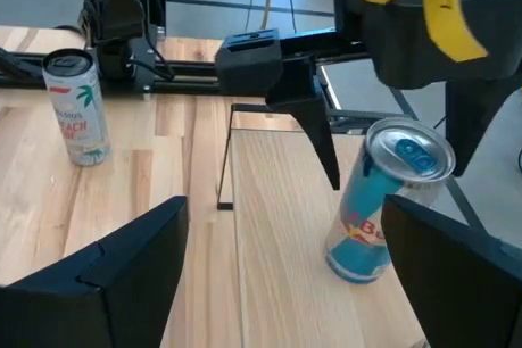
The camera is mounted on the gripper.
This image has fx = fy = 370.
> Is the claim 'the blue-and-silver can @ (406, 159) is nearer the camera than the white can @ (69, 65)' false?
no
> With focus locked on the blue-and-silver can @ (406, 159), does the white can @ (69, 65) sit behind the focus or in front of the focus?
behind the focus
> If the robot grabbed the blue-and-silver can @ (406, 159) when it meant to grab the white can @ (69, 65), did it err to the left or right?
right
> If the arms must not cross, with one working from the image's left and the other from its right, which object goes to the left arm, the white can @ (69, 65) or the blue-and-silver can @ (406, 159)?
the white can
